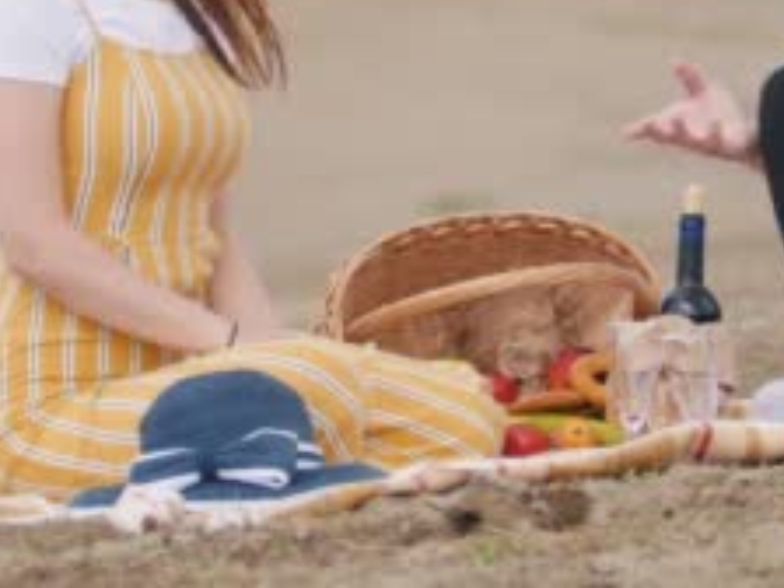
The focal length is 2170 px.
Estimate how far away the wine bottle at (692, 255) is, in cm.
424.2
